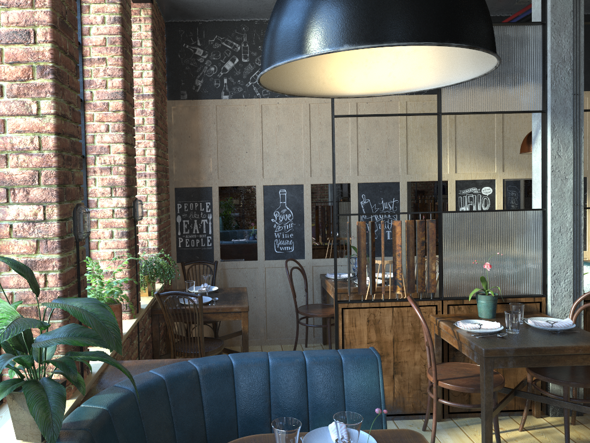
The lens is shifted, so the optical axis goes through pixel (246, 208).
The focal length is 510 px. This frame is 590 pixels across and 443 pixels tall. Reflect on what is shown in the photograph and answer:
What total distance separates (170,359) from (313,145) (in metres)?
3.18

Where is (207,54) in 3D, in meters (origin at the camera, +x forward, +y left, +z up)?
(5.13, 0.40, 1.55)

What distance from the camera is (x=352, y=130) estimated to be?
516 cm

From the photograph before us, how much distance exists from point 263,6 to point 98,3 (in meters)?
2.08

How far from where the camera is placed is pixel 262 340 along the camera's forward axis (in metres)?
5.22

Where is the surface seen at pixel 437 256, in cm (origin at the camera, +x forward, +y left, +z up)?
(523, -196, -49)

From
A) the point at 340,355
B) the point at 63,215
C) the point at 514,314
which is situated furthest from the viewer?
the point at 514,314

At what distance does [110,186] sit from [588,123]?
4.88m

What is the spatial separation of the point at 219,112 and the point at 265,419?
3.45 m

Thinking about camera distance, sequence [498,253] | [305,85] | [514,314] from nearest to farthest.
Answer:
[305,85], [514,314], [498,253]

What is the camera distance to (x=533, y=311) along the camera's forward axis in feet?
11.4

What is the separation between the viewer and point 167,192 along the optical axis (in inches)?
197

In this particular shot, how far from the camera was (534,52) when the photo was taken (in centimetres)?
345

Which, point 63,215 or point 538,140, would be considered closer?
point 63,215

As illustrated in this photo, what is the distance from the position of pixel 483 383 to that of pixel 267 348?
2.65m

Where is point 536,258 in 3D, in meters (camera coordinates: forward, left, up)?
(3.50, -2.00, -0.35)

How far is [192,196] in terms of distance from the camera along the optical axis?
5161 millimetres

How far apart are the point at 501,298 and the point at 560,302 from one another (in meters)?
0.39

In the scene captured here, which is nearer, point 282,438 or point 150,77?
point 282,438

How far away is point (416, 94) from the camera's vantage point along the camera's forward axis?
519 centimetres

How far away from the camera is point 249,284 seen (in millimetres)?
5208

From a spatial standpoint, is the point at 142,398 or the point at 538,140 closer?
the point at 142,398

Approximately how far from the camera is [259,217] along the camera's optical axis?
5177 mm
